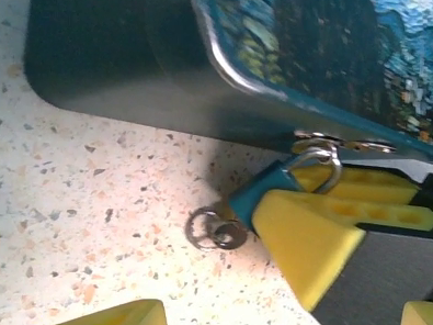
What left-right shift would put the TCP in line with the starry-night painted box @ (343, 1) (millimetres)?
Right: 14 millimetres.
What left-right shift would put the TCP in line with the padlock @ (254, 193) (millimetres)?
Left: 11 millimetres.
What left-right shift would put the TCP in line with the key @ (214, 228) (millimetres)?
Left: 28 millimetres.
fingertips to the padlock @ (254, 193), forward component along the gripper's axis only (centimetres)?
6.8 centimetres.
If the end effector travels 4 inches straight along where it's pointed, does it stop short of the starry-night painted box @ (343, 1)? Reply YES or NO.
NO.
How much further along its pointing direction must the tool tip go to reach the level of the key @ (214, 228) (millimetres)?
74 millimetres.
